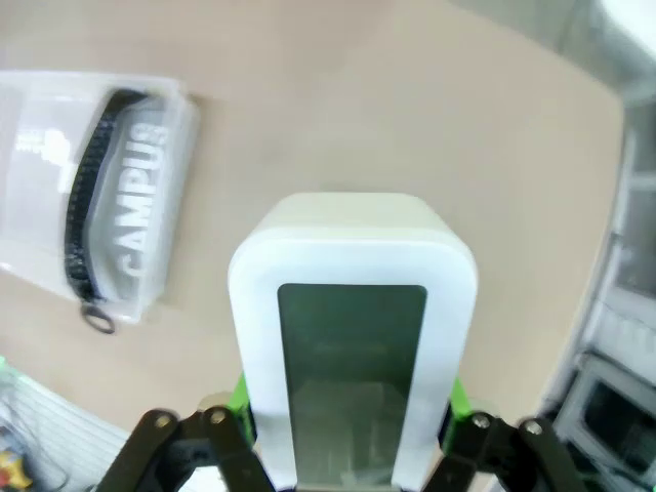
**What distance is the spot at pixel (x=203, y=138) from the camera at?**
34.8 cm

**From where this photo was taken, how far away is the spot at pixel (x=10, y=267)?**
36.7 cm

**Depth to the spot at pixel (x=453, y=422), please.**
10.3 cm

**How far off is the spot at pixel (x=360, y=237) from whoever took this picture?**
8.7 cm

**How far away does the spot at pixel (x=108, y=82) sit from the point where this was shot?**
33.7 cm

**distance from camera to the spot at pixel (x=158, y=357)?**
38.0 cm

